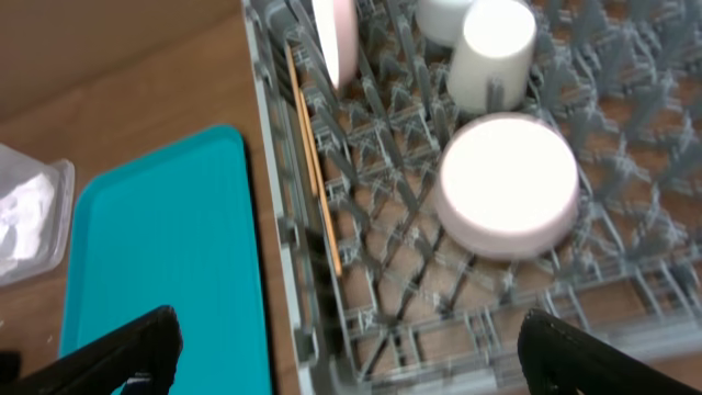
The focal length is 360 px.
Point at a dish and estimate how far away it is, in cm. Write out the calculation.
Position in the image: (508, 181)
Endpoints: (506, 113), (506, 259)
Size in pixels = 259 - 113 = 146 px
Real size: about 11.6 cm
Distance from the camera = focal length * real size / size in pixels = 360 * 11.6 / 146 = 28.6 cm
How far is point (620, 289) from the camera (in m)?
0.295
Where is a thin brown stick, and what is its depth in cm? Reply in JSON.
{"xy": [315, 162], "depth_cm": 41.2}
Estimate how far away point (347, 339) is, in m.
0.342
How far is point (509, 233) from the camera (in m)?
0.255
